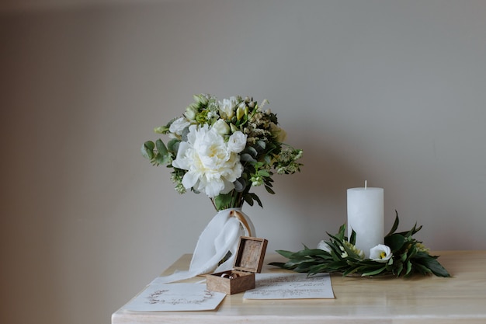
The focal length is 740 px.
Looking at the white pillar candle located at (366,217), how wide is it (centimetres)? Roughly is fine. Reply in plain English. The white pillar candle located at (366,217) is approximately 7 centimetres in width.
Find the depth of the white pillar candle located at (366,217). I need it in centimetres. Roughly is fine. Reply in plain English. The depth of the white pillar candle located at (366,217) is 136 centimetres.
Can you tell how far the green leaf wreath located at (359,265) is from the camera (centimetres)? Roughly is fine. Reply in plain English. The depth of the green leaf wreath located at (359,265) is 131 centimetres.
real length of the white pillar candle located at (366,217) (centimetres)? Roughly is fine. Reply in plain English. The longest measurement of the white pillar candle located at (366,217) is around 14 centimetres.
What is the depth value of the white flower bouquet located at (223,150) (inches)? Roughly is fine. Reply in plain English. From where the picture was taken, the white flower bouquet located at (223,150) is about 52 inches away.
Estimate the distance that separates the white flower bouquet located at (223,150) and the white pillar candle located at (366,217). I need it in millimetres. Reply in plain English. In the real scene, the white flower bouquet located at (223,150) and the white pillar candle located at (366,217) are separated by 290 millimetres, point to point.
